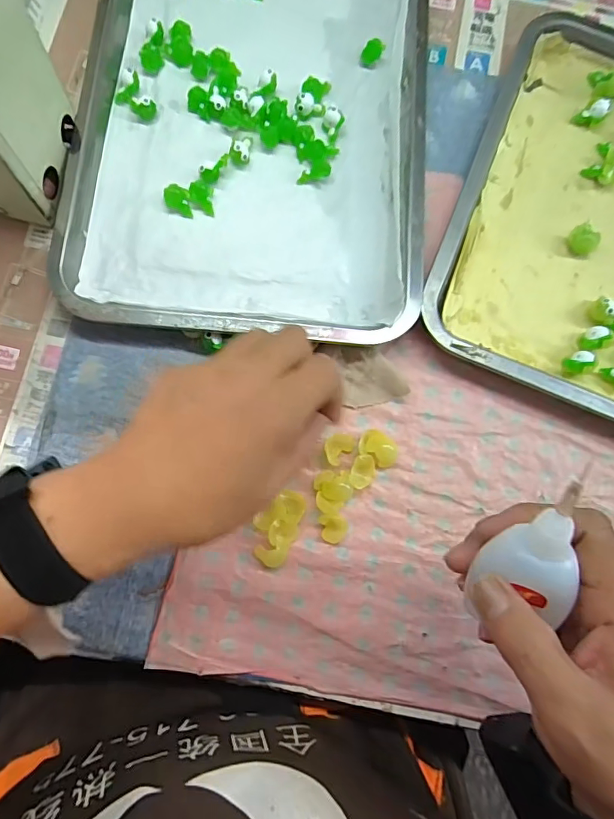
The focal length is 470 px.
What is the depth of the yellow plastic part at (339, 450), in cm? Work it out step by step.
Edges: (337, 432), (337, 466)
Actual span ~ 2.4 cm
Span in pixels = 466 - 432 = 34 px
Distance from the camera = focal length * actual span / span in pixels = 470 * 2.4 / 34 = 33.2 cm
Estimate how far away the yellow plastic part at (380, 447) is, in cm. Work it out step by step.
Edges: (362, 434), (395, 463)
Actual span ~ 3.1 cm
Span in pixels = sqrt((395 - 362)**2 + (463 - 434)**2) = 44 px
Distance from the camera = focal length * actual span / span in pixels = 470 * 3.1 / 44 = 33.1 cm
